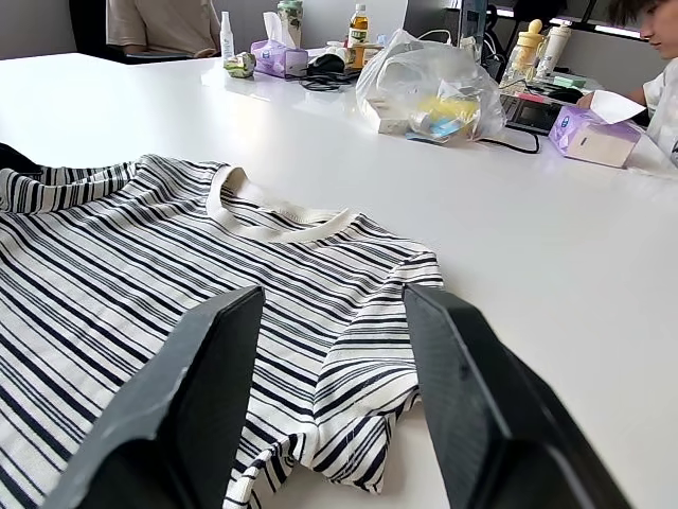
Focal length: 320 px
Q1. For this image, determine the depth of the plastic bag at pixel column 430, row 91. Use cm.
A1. Depth: 58.3 centimetres.

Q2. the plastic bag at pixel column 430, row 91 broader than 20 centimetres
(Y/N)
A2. N

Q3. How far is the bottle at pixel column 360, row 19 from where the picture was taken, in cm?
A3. Somewhere near 102.4 centimetres.

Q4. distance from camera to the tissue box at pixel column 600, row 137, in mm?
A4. That's 559 millimetres.

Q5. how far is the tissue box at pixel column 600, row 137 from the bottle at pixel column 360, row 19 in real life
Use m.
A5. Somewhere around 0.830 metres.

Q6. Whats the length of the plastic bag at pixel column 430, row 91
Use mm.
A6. Somewhere around 273 millimetres.

